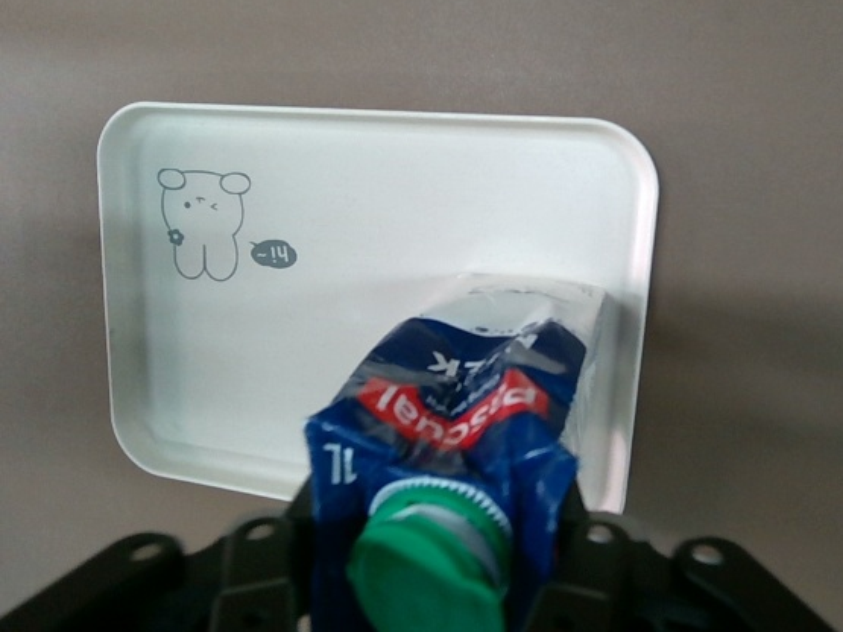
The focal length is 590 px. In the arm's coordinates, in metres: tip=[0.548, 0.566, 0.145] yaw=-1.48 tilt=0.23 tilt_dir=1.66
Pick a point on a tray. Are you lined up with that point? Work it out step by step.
Tray: at (322, 225)
Where the gripper would land: (451, 483)
Gap right in the image: about -0.113 m
Gap up in the image: about 0.065 m
Image right, in the arm's axes = (cos(yaw), sin(yaw)) = (cos(-1.48), sin(-1.48)) = (0.091, -0.996)
Image up, in the arm's axes = (-sin(yaw), cos(yaw)) = (0.996, 0.091)
Move = gap right * image right + gap up * image up = -0.113 * (0.091, -0.996) + 0.065 * (0.996, 0.091) = (0.054, 0.118) m
Goal = tip + move = (0.548, 0.566) + (0.054, 0.118) = (0.602, 0.684) m
Length of the move = sqrt(0.054^2 + 0.118^2) = 0.130 m
Lined up (within 0.02 m)? 0.130 >= 0.02, so no
